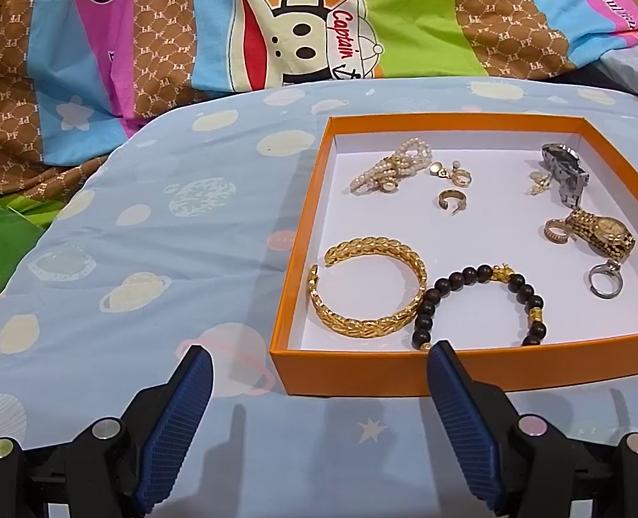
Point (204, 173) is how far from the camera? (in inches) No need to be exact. Somewhere near 12in.
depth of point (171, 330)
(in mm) It's 189mm away.
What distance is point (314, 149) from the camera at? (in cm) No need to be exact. Point (314, 149) sits about 31cm away.
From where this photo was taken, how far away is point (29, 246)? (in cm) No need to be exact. About 41cm.
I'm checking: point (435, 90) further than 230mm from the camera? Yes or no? yes
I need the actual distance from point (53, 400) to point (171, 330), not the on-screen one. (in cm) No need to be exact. My estimate is 8cm.
